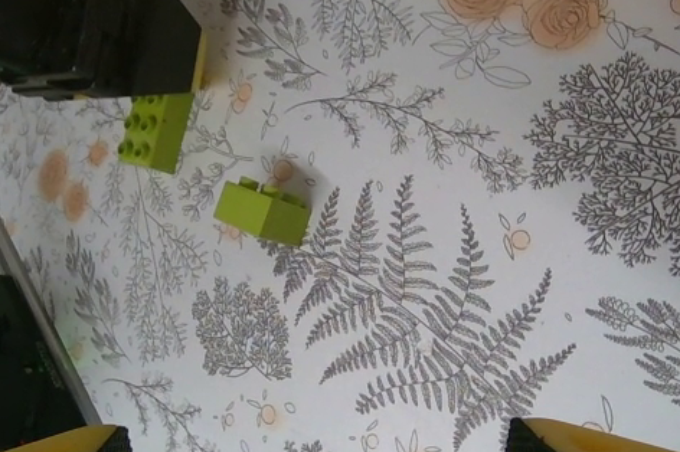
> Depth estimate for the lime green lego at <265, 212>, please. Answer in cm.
25.2 centimeters
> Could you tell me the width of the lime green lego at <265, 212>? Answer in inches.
0.9 inches
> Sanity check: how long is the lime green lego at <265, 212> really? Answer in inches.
1.7 inches
